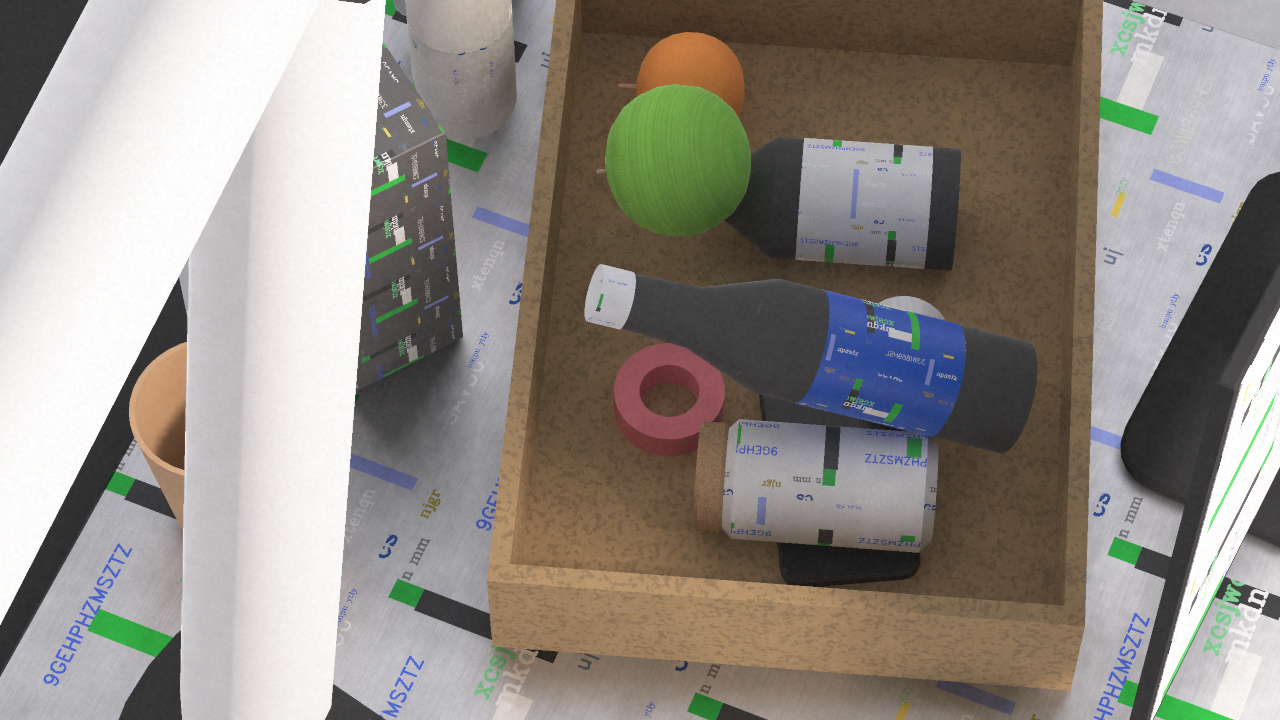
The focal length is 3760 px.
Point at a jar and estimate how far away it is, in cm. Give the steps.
Pixel: (816, 485)
Edges: (696, 475), (935, 493)
Apparent size = sqrt((935 - 696)^2 + (493 - 475)^2) = 240 px
True size: about 12.3 cm
Distance from the camera = focal length * true size / apparent size = 3760 * 12.3 / 240 = 192.7 cm
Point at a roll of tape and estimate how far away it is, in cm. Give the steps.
Pixel: (660, 371)
Edges: (614, 400), (723, 400)
Apparent size = 723 - 614 = 109 px
True size: about 5.8 cm
Distance from the camera = focal length * true size / apparent size = 3760 * 5.8 / 109 = 200.1 cm
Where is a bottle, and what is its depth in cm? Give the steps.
Pixel: (852, 202)
Edges: (745, 194), (957, 210)
Apparent size = sqrt((957 - 745)^2 + (210 - 194)^2) = 213 px
True size: about 11.4 cm
Distance from the camera = focal length * true size / apparent size = 3760 * 11.4 / 213 = 201.2 cm
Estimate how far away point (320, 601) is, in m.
1.618
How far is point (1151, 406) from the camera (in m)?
2.012
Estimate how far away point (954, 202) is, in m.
2.011
